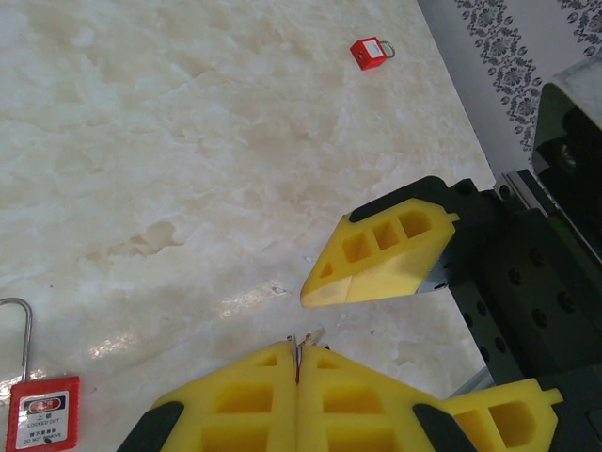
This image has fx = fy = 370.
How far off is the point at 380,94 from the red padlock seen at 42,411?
21.1 in
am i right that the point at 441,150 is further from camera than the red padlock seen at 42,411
yes
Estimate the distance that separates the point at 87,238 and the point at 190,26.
10.4 in
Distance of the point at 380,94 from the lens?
21.8 in
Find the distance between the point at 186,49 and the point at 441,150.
16.1 in
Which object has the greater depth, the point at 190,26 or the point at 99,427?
the point at 190,26
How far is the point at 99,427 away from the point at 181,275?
5.0 in
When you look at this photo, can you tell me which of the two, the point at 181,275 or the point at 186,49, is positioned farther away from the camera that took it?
the point at 186,49
